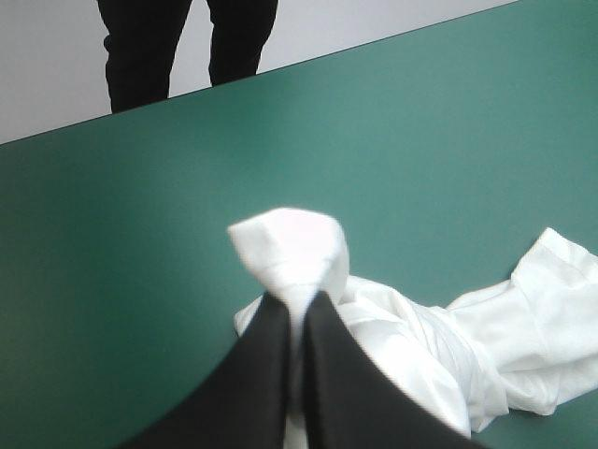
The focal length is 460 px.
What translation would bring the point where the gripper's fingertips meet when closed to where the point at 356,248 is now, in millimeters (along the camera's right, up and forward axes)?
(61, -16, 349)

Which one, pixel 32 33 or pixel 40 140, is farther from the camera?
pixel 32 33

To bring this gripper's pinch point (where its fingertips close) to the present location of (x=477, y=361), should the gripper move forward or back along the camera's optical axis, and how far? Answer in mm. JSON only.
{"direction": "forward", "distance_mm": 261}

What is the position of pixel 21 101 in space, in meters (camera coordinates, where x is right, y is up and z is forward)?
(-0.951, 0.349, 1.627)

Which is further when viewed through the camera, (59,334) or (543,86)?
(543,86)

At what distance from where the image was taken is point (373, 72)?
593 millimetres

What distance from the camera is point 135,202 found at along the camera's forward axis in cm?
48.9

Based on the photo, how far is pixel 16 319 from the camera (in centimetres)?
43.1

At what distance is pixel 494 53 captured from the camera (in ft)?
2.014

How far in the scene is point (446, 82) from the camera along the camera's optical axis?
0.586 meters

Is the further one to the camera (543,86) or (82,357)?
(543,86)

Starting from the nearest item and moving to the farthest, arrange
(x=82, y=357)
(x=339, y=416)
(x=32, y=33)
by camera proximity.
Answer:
(x=339, y=416) < (x=82, y=357) < (x=32, y=33)

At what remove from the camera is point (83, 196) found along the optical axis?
0.490m

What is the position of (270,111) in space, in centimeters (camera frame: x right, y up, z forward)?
(-3.0, 10.8, 55.6)

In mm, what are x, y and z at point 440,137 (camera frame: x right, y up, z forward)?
(170, 74, 543)

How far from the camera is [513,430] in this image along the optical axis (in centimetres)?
38.7

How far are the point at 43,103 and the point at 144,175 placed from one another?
1.364 m

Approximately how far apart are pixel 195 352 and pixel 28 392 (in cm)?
14.3

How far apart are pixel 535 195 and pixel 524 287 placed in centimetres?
11.5

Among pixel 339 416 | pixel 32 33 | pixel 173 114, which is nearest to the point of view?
pixel 339 416

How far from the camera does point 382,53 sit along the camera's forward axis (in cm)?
61.0

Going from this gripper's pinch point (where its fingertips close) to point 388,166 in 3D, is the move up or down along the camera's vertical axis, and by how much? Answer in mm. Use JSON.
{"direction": "up", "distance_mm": 71}

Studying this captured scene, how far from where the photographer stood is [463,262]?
1.520 feet

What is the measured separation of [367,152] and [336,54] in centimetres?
16.0

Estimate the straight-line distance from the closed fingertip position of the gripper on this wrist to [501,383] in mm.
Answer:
332

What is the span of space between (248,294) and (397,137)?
9.91 inches

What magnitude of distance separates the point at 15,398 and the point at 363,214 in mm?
358
